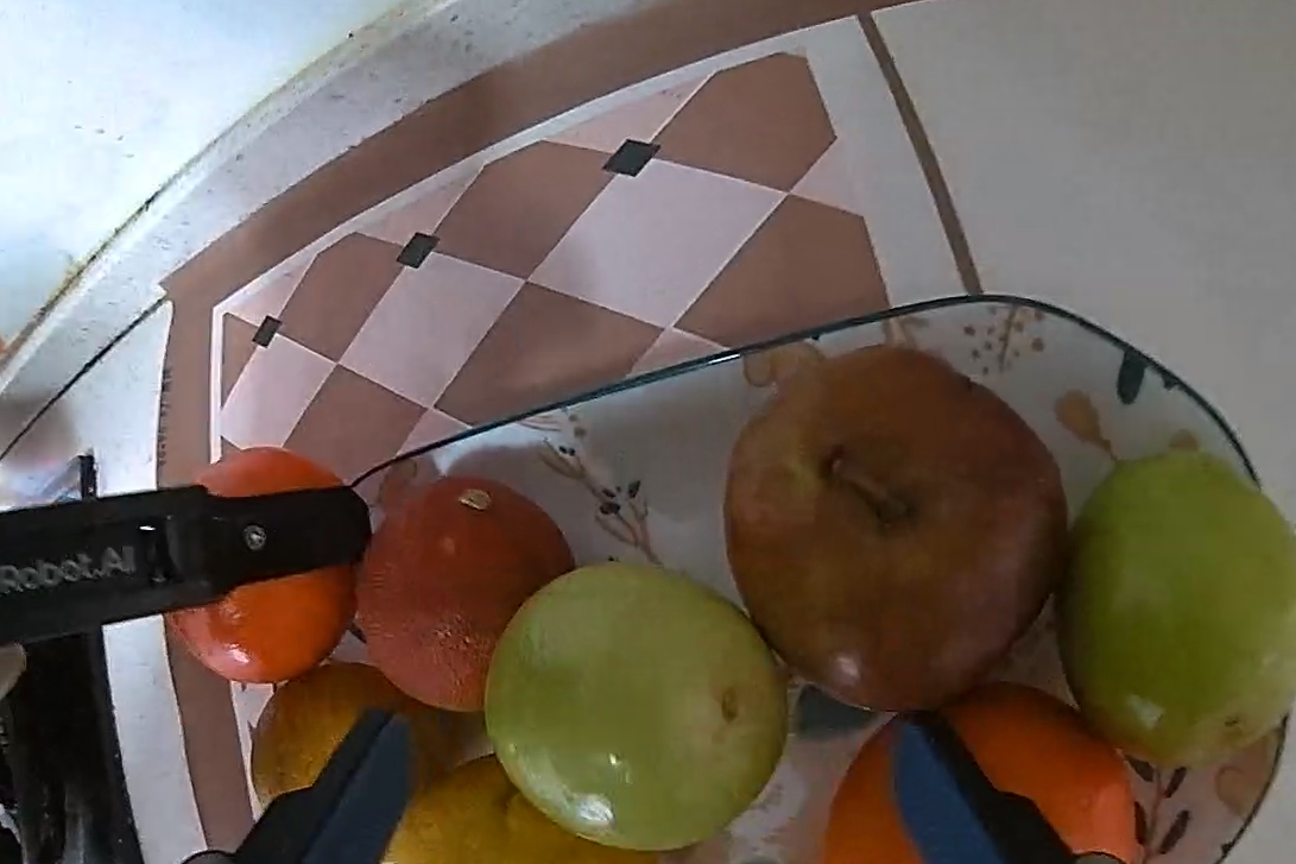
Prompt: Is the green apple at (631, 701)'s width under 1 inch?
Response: No

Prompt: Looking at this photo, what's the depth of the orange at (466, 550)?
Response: Around 6.0 inches

